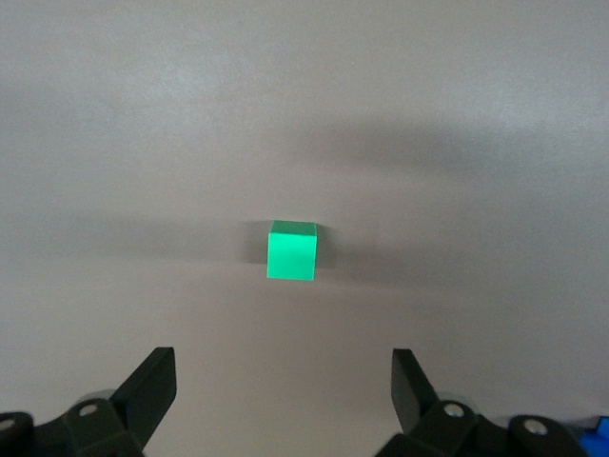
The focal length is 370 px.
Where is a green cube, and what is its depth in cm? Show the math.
Location: (292, 240)
Opposite edges: (290, 279), (293, 222)
Size in the image = sqrt((293 - 290)^2 + (279 - 222)^2) = 57 px
Real size: about 4.3 cm
Distance from the camera = focal length * real size / size in the image = 370 * 4.3 / 57 = 27.9 cm
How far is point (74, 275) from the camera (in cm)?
30.9
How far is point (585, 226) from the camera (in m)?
0.29
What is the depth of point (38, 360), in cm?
33.5
